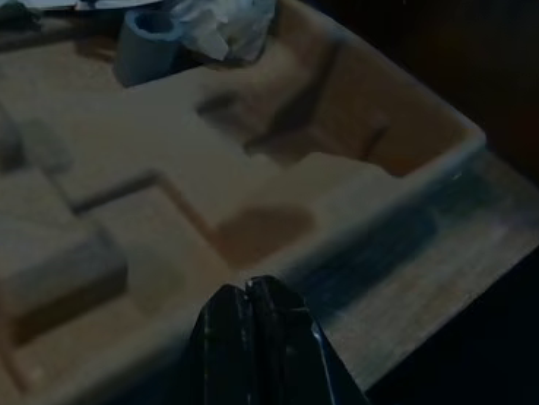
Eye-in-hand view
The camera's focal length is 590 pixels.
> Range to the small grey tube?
26.5 centimeters
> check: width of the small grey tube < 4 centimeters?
yes
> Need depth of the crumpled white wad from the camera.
27.6 centimeters
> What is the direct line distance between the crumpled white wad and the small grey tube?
4.2 centimeters
